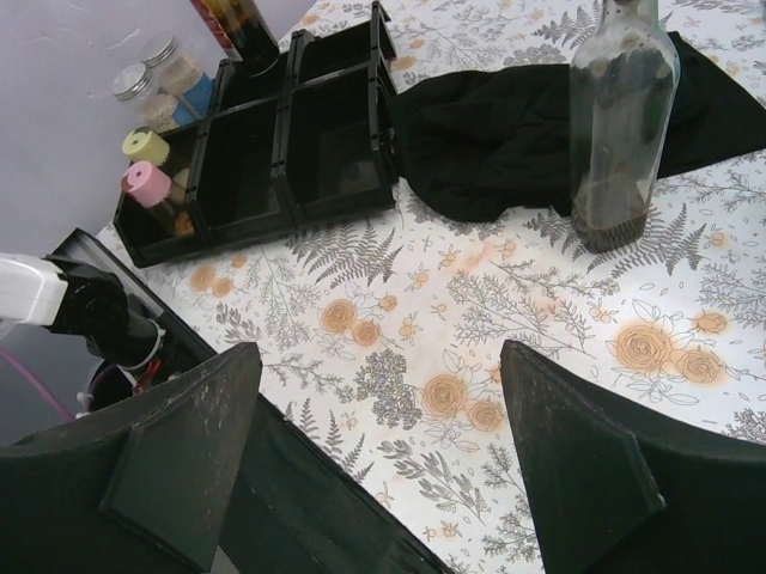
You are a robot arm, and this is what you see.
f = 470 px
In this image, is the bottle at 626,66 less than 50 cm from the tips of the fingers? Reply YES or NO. YES
